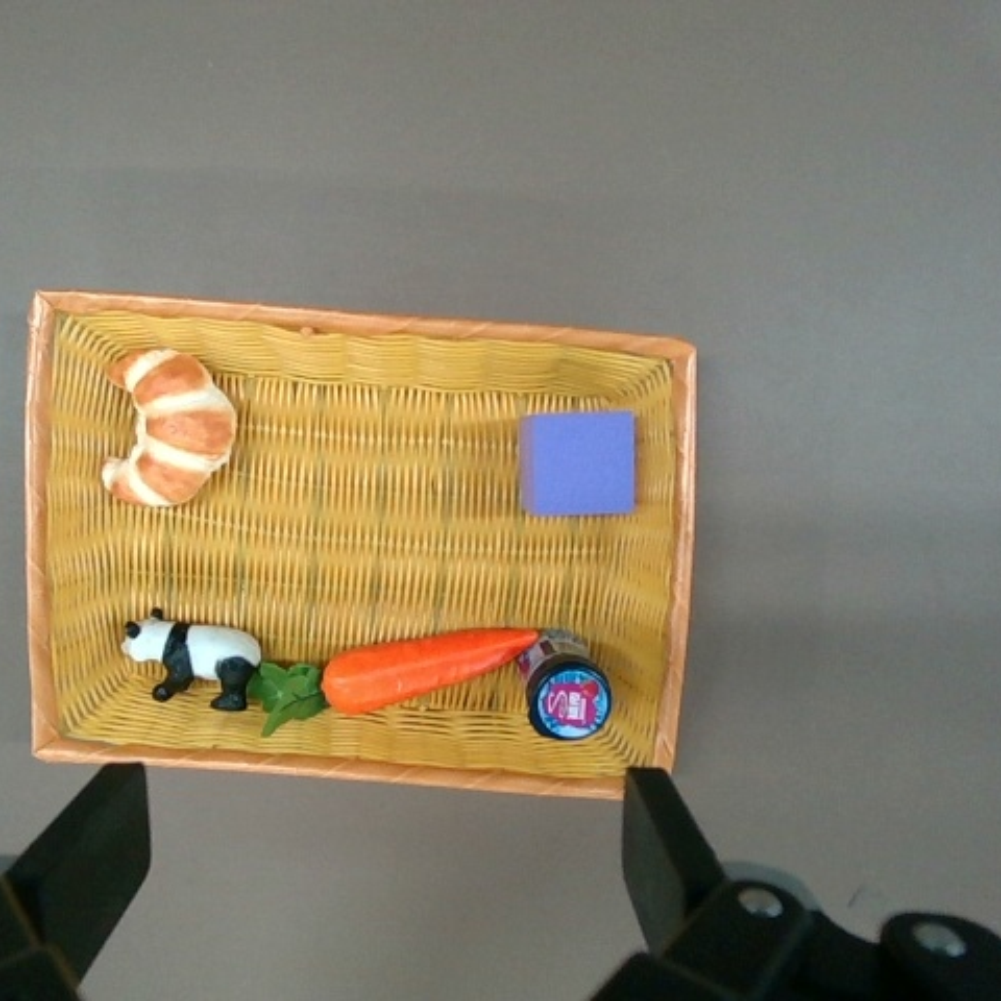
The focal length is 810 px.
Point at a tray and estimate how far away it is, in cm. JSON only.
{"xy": [361, 520], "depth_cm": 54.0}
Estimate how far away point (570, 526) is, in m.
0.54
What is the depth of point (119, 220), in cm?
52.5
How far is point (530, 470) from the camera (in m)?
0.49
